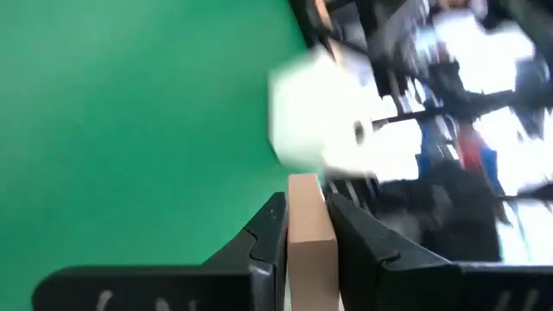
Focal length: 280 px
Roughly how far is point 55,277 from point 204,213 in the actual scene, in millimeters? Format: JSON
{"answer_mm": 249}
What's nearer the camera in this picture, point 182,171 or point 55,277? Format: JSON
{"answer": "point 55,277"}
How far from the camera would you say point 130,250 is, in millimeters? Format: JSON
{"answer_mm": 212}
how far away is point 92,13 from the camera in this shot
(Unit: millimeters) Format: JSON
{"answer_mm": 213}
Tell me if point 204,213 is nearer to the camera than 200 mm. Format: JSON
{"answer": false}
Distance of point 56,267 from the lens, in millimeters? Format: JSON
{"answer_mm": 173}
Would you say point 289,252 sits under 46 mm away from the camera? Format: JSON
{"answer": false}
